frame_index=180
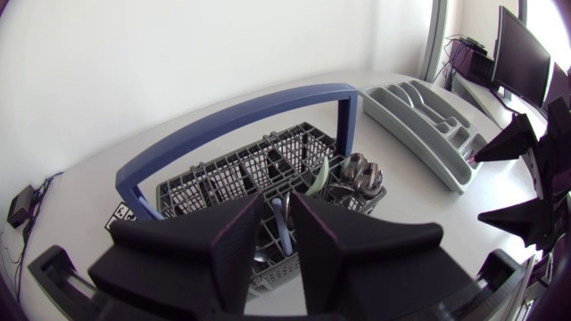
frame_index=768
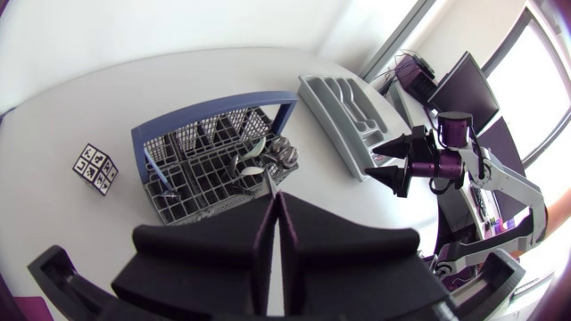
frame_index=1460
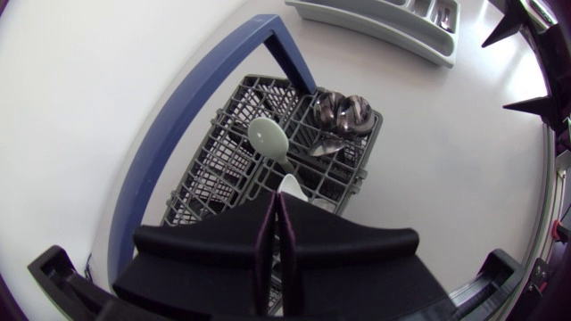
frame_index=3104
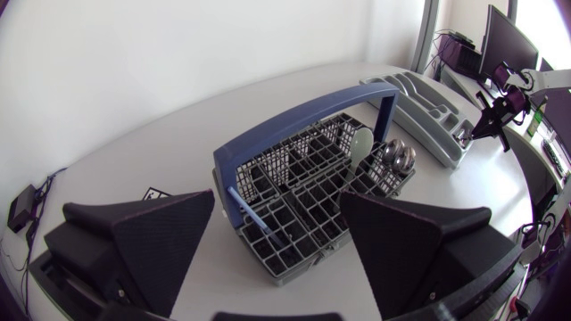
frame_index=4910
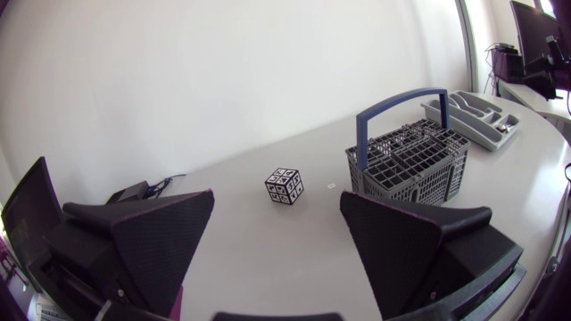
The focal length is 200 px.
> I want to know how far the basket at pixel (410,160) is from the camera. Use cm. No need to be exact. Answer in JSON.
{"value_cm": 27}
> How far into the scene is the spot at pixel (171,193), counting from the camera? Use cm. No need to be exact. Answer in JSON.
{"value_cm": 68}
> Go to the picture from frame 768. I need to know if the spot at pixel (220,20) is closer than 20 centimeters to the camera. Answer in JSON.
{"value": false}
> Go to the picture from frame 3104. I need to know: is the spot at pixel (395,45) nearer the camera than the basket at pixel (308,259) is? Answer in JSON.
{"value": false}
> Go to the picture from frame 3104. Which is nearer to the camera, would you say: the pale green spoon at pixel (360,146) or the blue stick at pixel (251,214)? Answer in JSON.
{"value": "blue stick"}
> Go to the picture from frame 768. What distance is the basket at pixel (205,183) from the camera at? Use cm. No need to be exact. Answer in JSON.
{"value_cm": 25}
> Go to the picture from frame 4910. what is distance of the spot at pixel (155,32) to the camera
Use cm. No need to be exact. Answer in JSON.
{"value_cm": 59}
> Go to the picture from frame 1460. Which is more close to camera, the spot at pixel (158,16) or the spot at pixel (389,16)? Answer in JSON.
{"value": "spot at pixel (389,16)"}
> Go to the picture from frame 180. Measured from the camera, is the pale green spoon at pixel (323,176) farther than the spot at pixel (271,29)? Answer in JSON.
{"value": false}
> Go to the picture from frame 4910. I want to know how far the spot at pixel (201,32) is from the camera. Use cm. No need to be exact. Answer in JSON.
{"value_cm": 63}
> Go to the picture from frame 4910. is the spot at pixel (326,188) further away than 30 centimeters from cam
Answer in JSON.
{"value": true}
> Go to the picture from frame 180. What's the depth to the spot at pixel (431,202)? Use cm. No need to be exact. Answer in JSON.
{"value_cm": 28}
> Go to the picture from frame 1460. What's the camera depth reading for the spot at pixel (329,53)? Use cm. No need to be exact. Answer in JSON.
{"value_cm": 34}
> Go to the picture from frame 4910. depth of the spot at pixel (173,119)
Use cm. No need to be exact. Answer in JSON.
{"value_cm": 73}
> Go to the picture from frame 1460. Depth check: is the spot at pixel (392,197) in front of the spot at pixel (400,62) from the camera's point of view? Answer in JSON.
{"value": true}
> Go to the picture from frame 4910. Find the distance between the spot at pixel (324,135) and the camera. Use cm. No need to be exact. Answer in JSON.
{"value_cm": 75}
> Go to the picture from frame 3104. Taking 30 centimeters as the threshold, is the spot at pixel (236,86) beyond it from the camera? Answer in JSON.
{"value": true}
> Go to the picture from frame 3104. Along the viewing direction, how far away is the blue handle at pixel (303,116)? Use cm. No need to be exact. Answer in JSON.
{"value_cm": 14}
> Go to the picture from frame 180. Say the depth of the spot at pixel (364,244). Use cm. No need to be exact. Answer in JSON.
{"value_cm": 4}
